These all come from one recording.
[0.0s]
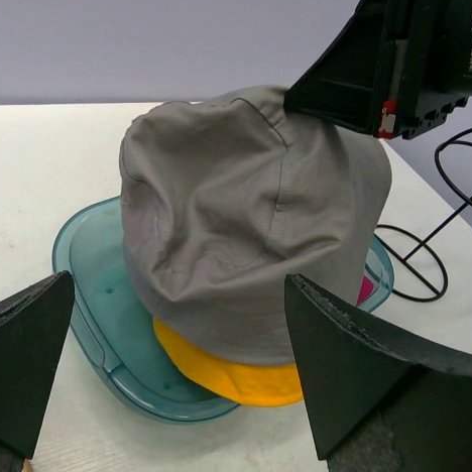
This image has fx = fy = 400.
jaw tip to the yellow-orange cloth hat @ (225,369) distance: 0.182 meters
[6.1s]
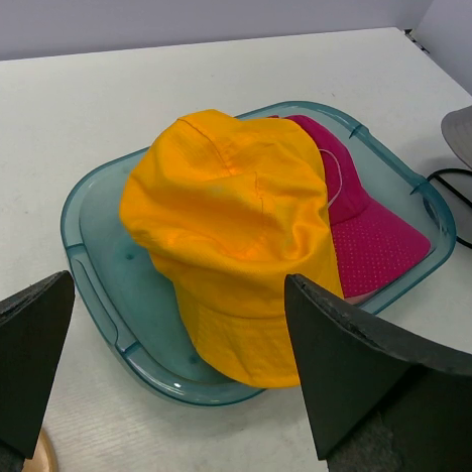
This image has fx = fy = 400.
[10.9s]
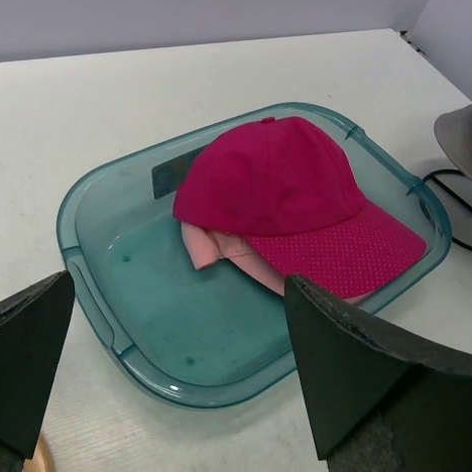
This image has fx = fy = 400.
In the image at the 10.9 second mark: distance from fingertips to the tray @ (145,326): 0.248 meters
